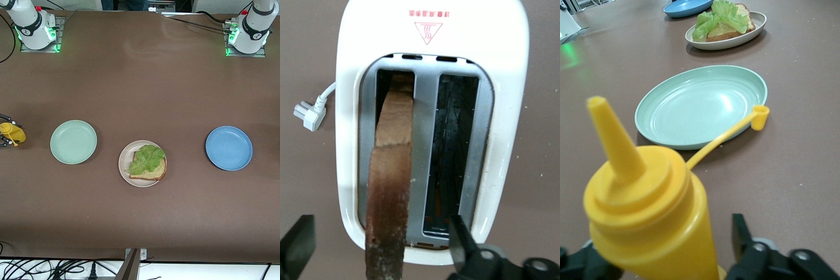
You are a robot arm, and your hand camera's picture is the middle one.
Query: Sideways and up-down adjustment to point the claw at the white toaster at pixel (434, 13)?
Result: 0.032 meters right, 0.130 meters up
